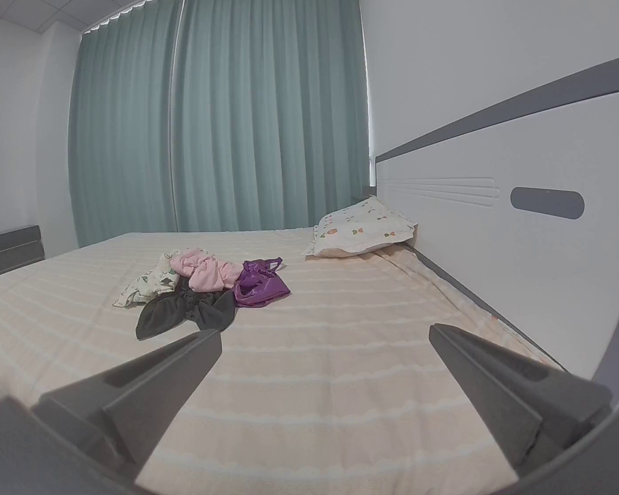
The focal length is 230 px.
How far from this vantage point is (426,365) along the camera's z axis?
34.2 cm

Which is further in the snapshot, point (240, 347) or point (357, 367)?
point (240, 347)

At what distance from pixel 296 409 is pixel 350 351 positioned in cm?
15.3

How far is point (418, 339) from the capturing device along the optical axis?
0.409 meters

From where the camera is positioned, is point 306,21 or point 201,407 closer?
point 201,407

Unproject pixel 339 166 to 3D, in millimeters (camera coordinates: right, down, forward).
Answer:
(240, -650, 1759)

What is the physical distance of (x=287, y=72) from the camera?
152.2 centimetres

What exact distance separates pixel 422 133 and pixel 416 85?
0.204 metres

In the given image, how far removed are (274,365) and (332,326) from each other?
155mm

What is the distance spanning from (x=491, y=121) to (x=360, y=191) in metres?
1.493

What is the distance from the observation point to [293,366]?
38.2 centimetres

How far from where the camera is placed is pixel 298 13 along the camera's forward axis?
4.426 feet

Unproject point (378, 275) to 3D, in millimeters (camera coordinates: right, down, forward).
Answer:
(218, 93, 717)

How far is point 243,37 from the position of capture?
143.3 centimetres

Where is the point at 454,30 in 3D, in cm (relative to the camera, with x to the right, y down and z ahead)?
(38.5, -56.0, 36.7)

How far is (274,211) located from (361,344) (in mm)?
1567

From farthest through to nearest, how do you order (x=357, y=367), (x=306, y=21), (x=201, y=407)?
(x=306, y=21) → (x=357, y=367) → (x=201, y=407)

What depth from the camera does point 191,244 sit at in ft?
4.078

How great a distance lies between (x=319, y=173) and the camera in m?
1.772

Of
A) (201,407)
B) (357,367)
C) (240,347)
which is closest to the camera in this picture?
(201,407)

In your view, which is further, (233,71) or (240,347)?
(233,71)

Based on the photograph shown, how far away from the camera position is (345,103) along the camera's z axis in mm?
1587

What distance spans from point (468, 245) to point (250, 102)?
1.844 meters
